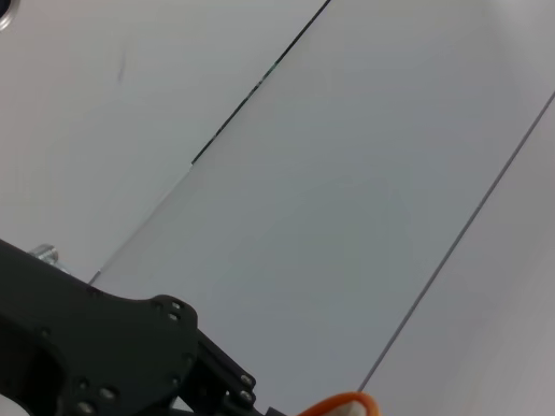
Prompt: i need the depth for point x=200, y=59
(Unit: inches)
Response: 34.0 in.

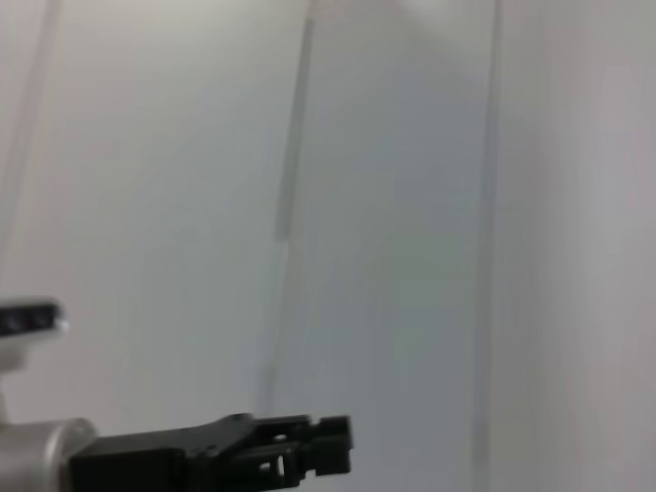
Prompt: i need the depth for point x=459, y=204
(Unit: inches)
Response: 30.2 in.

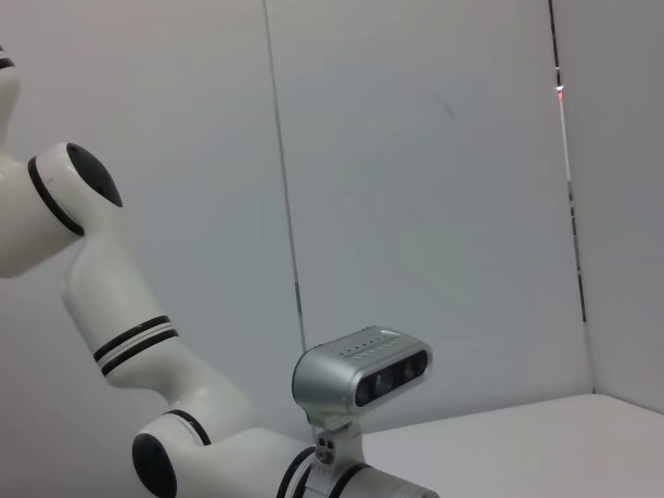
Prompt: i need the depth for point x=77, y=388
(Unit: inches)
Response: 32.2 in.

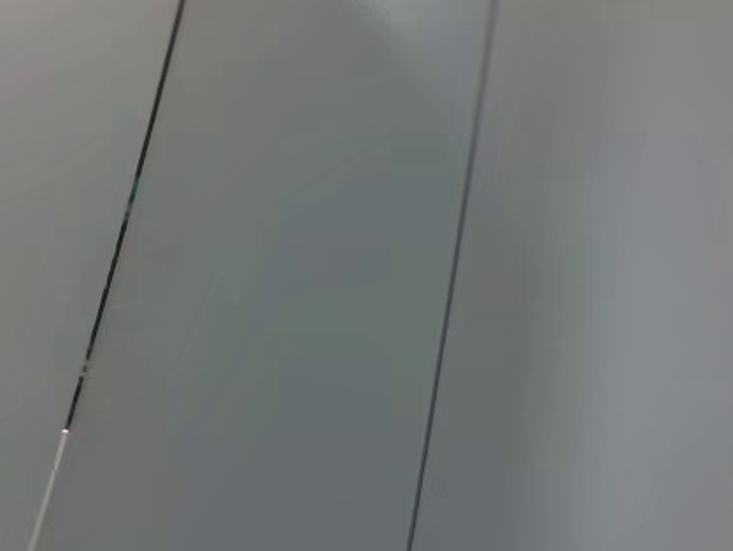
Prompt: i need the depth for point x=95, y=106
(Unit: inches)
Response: 39.9 in.

